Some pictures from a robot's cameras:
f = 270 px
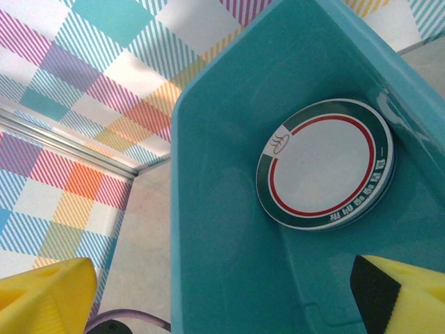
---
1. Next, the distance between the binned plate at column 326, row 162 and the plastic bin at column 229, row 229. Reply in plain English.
I get 15.3 cm.
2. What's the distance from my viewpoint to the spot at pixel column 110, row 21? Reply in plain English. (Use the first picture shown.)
Its depth is about 40.2 cm.
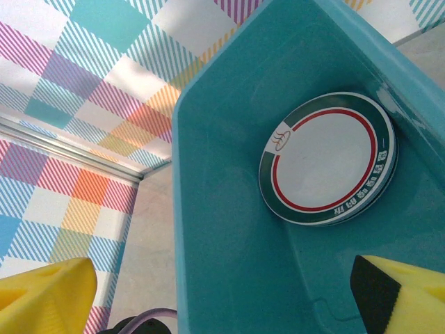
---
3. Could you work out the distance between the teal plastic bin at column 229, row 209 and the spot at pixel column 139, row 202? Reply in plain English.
About 52.3 cm.
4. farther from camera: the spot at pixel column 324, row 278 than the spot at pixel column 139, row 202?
no
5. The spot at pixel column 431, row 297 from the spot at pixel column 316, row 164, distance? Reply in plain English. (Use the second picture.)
They're about 30.9 cm apart.
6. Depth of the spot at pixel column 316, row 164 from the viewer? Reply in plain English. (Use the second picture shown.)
Looks like 36.0 cm.
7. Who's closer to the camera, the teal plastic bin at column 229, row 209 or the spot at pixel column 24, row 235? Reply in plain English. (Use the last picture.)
Looks like the teal plastic bin at column 229, row 209.
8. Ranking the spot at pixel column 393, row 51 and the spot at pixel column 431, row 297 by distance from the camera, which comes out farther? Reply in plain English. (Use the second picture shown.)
The spot at pixel column 393, row 51, by depth.
